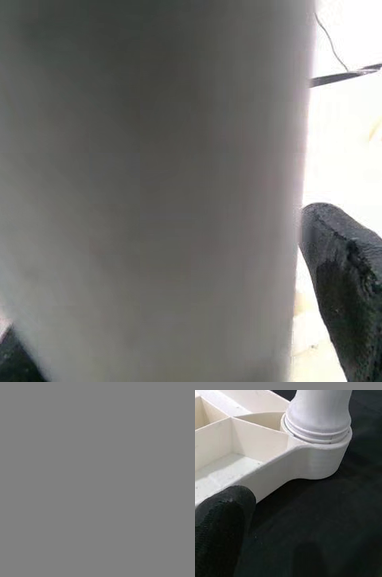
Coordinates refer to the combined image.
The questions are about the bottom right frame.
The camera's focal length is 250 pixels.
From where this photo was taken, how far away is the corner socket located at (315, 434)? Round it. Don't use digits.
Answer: seventeen centimetres
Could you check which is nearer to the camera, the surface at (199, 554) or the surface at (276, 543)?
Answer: the surface at (199, 554)
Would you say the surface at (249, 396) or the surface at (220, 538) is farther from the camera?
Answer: the surface at (249, 396)
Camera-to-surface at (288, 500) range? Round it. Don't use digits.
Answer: twenty centimetres
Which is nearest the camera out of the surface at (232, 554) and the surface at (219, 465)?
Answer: the surface at (232, 554)
